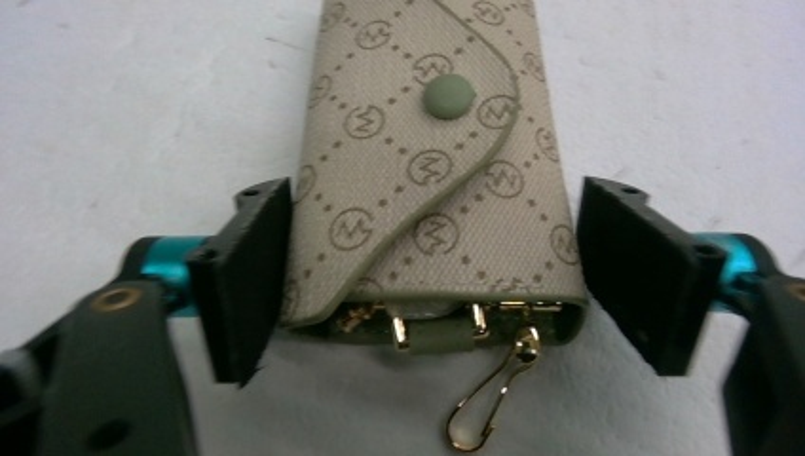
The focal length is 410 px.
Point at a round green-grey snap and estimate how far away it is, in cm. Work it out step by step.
Location: (449, 95)
Opposite edges: (424, 96), (475, 96)
Span in pixels = 475 - 424 = 51 px
Actual span ≈ 1.0 cm
Depth = focal length * actual span / span in pixels = 410 * 1.0 / 51 = 8.0 cm
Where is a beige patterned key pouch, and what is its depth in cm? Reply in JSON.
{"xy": [433, 255], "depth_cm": 7.6}
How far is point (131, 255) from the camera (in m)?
0.07
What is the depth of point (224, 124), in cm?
11.9
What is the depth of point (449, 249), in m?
0.08
